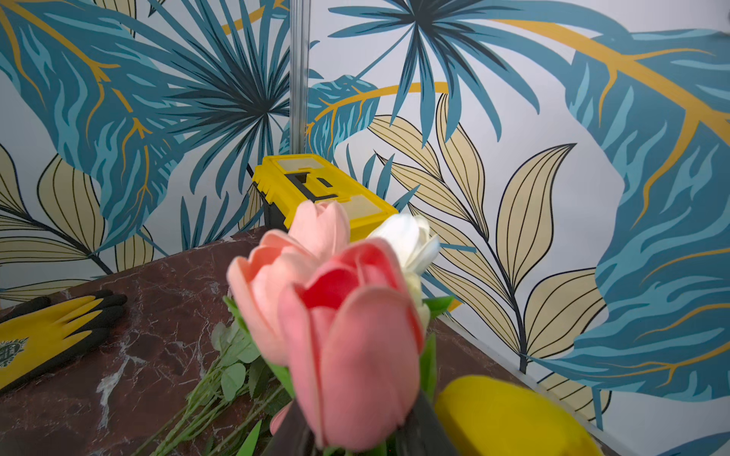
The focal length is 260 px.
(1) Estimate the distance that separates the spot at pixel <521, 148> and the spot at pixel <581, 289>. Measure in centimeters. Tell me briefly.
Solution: Around 21.2 centimeters, point to point.
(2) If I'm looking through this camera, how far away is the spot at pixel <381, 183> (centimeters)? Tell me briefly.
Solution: I'd estimate 57.4 centimeters.
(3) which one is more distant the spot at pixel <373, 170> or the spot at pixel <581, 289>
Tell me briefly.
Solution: The spot at pixel <373, 170> sits farther back.
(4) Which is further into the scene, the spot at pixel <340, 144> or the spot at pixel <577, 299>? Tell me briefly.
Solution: the spot at pixel <340, 144>
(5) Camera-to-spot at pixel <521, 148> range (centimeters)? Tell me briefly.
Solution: I'd estimate 38.4 centimeters.
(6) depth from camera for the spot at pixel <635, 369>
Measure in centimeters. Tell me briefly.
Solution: Its depth is about 35.6 centimeters.
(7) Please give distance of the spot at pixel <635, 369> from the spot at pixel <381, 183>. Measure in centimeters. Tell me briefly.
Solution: Roughly 48.3 centimeters in a straight line.
